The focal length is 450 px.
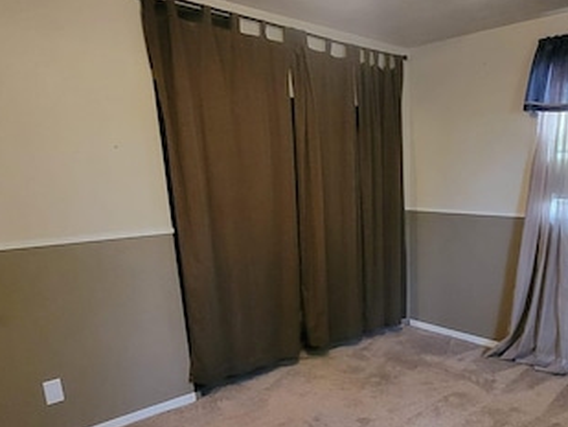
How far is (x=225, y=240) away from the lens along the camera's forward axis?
295 centimetres

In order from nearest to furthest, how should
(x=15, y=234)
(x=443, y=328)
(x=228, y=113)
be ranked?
(x=15, y=234) → (x=228, y=113) → (x=443, y=328)

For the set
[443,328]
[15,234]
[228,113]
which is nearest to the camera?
[15,234]

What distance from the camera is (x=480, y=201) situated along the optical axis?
325 centimetres

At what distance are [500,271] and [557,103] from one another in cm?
122

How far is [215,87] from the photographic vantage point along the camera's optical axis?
291 cm

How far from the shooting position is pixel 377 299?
11.8 feet

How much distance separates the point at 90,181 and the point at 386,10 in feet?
6.26

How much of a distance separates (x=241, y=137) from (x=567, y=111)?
200 cm

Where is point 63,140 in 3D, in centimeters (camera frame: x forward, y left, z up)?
(259, 97, 30)

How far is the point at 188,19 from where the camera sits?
2891mm

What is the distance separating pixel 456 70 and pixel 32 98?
8.53 feet

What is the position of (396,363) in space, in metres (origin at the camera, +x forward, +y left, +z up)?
(3.01, -0.80, -1.07)

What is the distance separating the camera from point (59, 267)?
2553 mm

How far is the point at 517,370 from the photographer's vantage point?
2655mm

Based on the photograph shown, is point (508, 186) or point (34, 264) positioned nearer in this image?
point (34, 264)

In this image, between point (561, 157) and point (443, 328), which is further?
point (443, 328)

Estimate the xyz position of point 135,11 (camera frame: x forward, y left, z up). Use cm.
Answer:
(277, 67, 98)

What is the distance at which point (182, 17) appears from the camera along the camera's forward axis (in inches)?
113

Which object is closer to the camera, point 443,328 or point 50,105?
point 50,105

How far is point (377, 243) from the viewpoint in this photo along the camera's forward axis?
3.60m

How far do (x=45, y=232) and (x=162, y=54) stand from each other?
1.09m

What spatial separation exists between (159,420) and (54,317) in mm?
754
